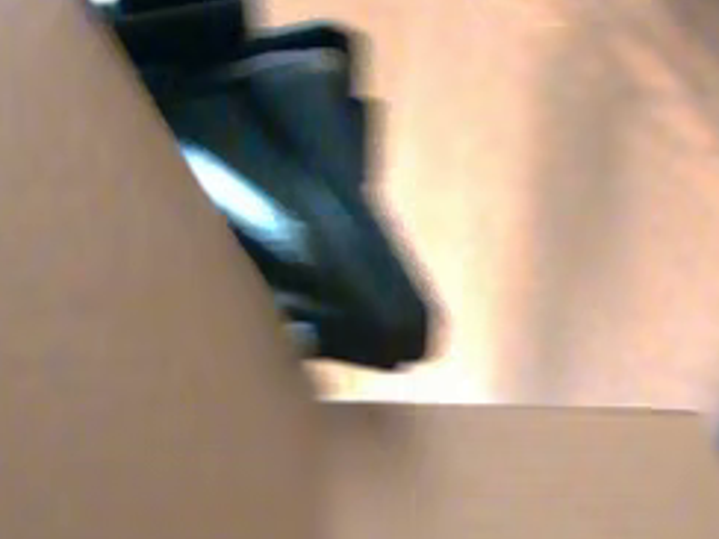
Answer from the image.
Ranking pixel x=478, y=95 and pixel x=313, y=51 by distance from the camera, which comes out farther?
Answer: Pixel x=478, y=95.
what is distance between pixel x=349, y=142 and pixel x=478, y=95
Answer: Roughly 29.2 cm.
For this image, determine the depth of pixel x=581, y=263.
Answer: Roughly 33.7 cm.
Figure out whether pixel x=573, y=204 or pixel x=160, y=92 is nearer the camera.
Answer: Pixel x=160, y=92.
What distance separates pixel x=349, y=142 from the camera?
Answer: Roughly 23.1 cm.
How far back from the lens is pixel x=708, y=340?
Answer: Roughly 24.0 cm.
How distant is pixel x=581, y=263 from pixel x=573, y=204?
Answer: Roughly 2.7 cm.
